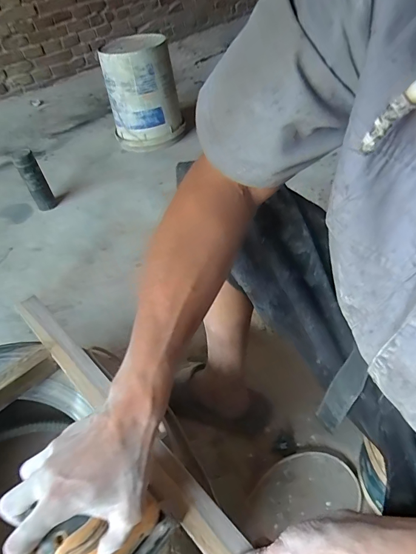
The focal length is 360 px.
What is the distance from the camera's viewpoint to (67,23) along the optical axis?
201.3 cm

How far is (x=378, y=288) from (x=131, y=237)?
943 millimetres

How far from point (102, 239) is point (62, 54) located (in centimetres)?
161.5

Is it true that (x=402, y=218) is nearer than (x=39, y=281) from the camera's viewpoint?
Yes

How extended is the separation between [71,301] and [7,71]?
1725mm

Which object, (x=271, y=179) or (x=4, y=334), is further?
(x=4, y=334)

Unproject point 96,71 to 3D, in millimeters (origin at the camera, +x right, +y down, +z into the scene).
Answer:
(-647, -1193, 2108)

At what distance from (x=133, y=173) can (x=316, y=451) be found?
43.32 inches

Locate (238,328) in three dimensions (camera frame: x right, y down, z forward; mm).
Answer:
(49, 82, 577)

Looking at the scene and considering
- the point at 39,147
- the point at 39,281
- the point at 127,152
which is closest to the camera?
the point at 39,281

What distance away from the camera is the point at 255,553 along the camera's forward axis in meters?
0.358

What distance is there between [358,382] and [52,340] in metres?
0.461

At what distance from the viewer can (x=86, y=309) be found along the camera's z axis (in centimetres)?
95.0

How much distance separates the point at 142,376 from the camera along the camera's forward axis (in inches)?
11.85

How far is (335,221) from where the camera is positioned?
0.251m

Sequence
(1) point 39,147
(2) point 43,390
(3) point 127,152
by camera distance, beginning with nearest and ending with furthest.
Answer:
(2) point 43,390 < (3) point 127,152 < (1) point 39,147

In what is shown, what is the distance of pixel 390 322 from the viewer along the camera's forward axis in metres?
0.278

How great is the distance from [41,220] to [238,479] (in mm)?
1037

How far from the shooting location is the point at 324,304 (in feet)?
1.366

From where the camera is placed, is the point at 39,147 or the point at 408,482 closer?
the point at 408,482

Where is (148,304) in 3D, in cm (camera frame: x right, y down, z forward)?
(-5.3, 2.5, 32.4)

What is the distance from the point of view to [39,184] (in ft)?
3.990

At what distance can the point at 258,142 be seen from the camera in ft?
0.859
